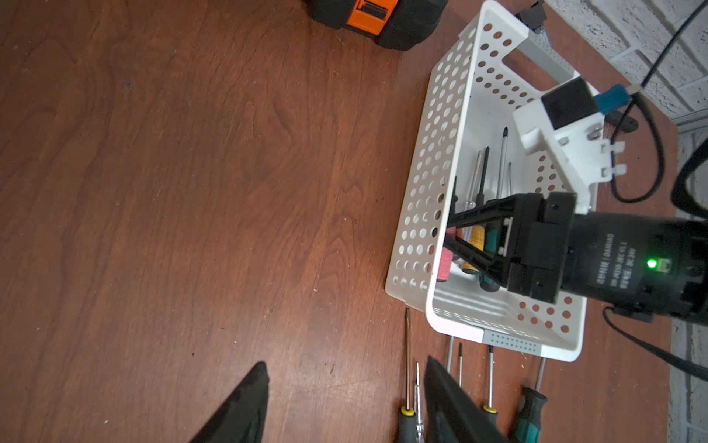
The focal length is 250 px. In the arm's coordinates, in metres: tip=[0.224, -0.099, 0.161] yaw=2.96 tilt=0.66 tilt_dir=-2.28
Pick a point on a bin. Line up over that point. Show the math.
Bin: at (452, 114)
Going straight down, the gripper lands at: (287, 300)
Offset right in the picture: about 0.140 m
Offset up in the picture: about 0.163 m
Picture right, in the arm's axes = (cos(yaw), sin(yaw)) = (cos(2.96), sin(2.96)) = (-0.984, 0.181)
Picture up, in the arm's axes = (-sin(yaw), cos(yaw)) = (-0.181, -0.984)
Move = offset right * picture right + offset up * picture up = 0.140 * (-0.984, 0.181) + 0.163 * (-0.181, -0.984) = (-0.167, -0.135) m
New position = tip + move = (0.224, -0.099) + (-0.167, -0.135) = (0.057, -0.234) m
Distance to move = sqrt((-0.167)^2 + (-0.135)^2) = 0.215 m
Lined up before moving (within 0.02 m)? 0.215 >= 0.02, so no
